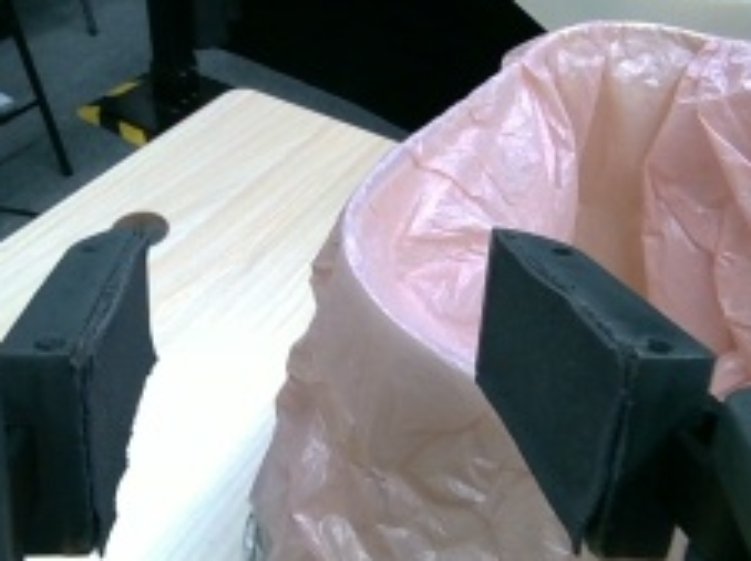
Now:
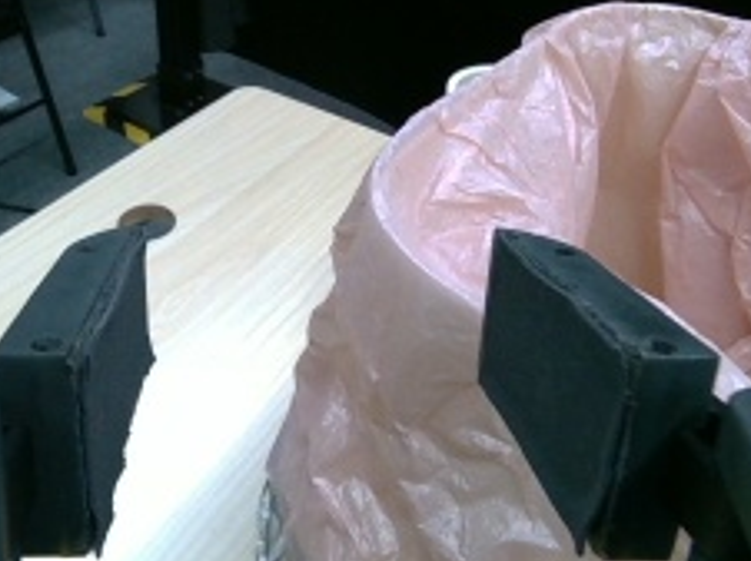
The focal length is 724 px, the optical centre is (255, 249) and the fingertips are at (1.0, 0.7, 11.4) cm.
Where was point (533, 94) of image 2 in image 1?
[510, 121]
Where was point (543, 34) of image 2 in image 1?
[519, 58]
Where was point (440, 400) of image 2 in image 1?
[414, 447]
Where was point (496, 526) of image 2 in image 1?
out of view
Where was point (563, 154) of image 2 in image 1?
[541, 180]
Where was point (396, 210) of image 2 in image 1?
[370, 253]
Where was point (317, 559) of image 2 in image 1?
out of view
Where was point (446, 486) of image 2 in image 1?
[424, 530]
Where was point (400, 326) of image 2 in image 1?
[373, 374]
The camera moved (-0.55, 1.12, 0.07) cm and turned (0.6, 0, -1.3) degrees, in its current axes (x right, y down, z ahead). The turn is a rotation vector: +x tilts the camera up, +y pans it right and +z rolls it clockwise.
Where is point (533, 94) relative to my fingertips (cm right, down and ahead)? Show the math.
In image 1: (510, 121)
Lens distortion: small
Without the rotation = (510, 121) rotated by (-0.6, 0, 1.3) degrees = (512, 135)
Shift in y = 135 - 94 = 41 px
Pixels from centre = 135 - 249 = -114 px
Depth = (focal length × move down - pixels from centre × move ahead) / shift = (724 × 1.12 - (-114) × 0.07) / 41 = (810.88 - (-7.98)) / 41 = 818.86 / 41 = 20.0 cm
Right of the camera = (x - centre x) × depth / focal length = (533 - 255) × 20.0 / 724 = 7.7 cm
Down from the camera = (y - centre y) × depth / focal length = (94 - 249) × 20.0 / 724 = -4.3 cm
From the fingertips = (right, down, depth) - fingertips = (7.7, -4.3, 20.0) - (1.0, 0.7, 11.4) = (6.7, -5.0, 8.6) cm
Would closing now pinch that exact spot? no
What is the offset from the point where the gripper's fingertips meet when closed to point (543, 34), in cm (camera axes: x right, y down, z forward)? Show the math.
In image 1: (519, 58)
Lens distortion: small
Without the rotation = (519, 58) rotated by (-0.6, 0, 1.3) degrees = (522, 72)
Shift in y = 72 - 34 = 38 px
Pixels from centre = 72 - 249 = -177 px
Depth = (focal length × move down - pixels from centre × move ahead) / shift = (724 × 1.12 - (-177) × 0.07) / 38 = (810.88 - (-12.39)) / 38 = 823.27 / 38 = 21.7 cm
Right of the camera = (x - centre x) × depth / focal length = (543 - 255) × 21.7 / 724 = 8.6 cm
Down from the camera = (y - centre y) × depth / focal length = (34 - 249) × 21.7 / 724 = -6.4 cm
From the fingertips = (right, down, depth) - fingertips = (8.6, -6.4, 21.7) - (1.0, 0.7, 11.4) = (7.6, -7.1, 10.3) cm
Would closing now pinch that exact spot? no
